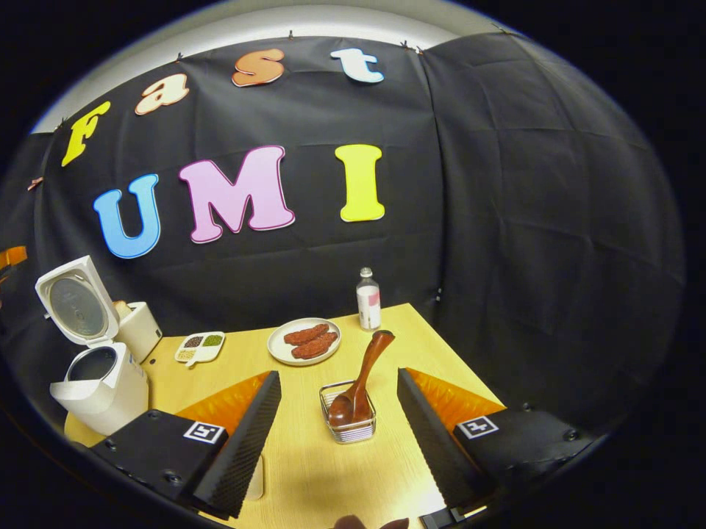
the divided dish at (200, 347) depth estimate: 55.7 centimetres
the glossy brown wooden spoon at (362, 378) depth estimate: 31.2 centimetres
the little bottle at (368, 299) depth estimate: 59.0 centimetres
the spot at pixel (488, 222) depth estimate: 72.2 centimetres
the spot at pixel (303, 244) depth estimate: 75.6 centimetres
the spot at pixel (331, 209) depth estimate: 75.2 centimetres
